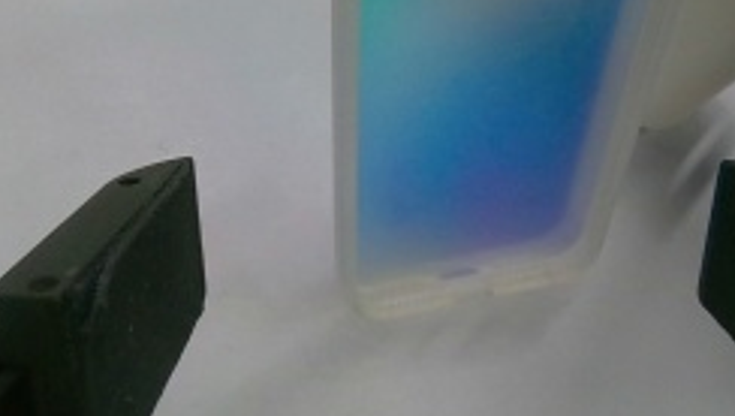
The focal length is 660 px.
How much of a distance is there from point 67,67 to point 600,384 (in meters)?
0.203

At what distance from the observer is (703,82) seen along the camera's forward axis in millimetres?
267

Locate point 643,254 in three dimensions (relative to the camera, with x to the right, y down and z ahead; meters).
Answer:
(0.112, 0.019, 0.263)

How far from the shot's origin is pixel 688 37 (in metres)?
0.258

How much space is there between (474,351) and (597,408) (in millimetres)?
48

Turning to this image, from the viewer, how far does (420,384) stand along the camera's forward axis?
198 mm

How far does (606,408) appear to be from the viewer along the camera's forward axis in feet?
0.717

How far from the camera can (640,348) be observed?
23.7 centimetres

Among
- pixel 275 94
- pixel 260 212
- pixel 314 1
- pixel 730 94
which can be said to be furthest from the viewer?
pixel 730 94

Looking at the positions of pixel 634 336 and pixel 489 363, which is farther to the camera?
pixel 634 336

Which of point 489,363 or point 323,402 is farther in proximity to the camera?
point 489,363

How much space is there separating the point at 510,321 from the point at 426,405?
46 millimetres

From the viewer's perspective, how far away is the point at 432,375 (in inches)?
7.90

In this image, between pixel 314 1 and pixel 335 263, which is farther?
pixel 314 1

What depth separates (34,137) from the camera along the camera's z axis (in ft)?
0.624

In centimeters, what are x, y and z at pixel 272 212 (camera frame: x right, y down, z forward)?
(-3.0, 0.1, 20.7)

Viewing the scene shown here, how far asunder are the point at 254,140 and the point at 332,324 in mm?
67

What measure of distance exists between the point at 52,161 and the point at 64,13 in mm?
58

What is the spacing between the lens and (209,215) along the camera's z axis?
199 millimetres

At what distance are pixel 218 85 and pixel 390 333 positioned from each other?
10.1cm

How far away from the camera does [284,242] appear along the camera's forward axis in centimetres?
20.4

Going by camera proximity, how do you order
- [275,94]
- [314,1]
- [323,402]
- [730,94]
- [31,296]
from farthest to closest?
[730,94] > [314,1] > [275,94] > [323,402] > [31,296]

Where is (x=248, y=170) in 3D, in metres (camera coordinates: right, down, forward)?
(-0.038, -0.012, 0.212)
